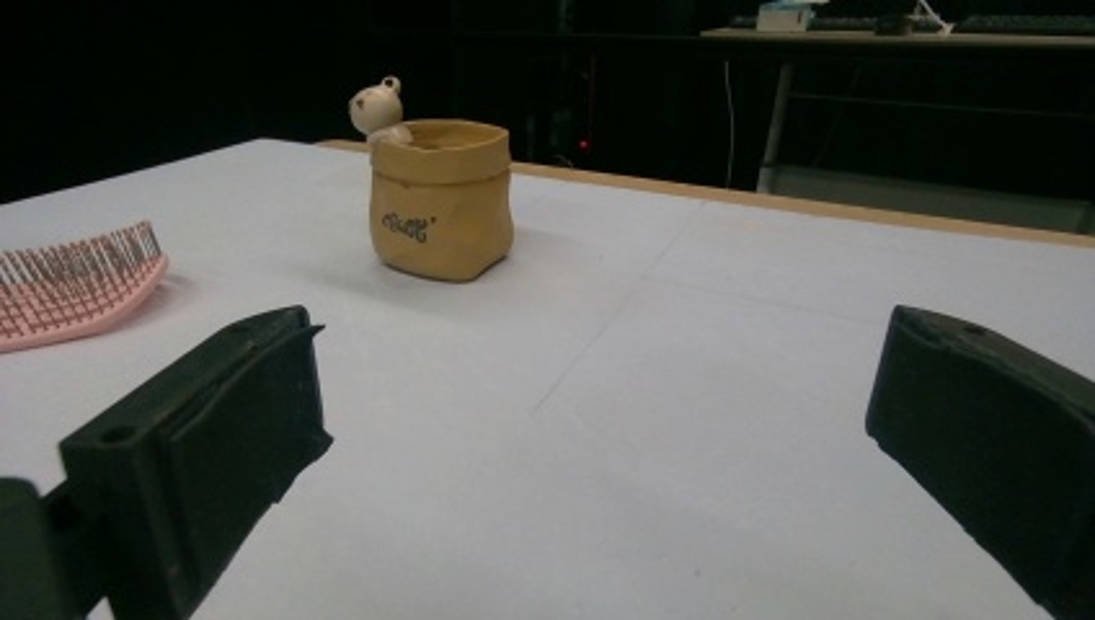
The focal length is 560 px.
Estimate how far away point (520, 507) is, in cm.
18.3
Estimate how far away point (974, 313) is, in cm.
28.5
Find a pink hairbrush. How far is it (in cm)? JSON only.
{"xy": [73, 285], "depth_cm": 29.4}
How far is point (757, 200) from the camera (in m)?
0.483
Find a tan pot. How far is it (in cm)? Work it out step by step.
Pixel: (440, 205)
Edges: (373, 200), (507, 200)
Size in pixels = 507 − 373 = 134 px
Real size ≈ 7.6 cm
Distance = focal length × real size / size in pixels = 560 × 7.6 / 134 = 31.8 cm
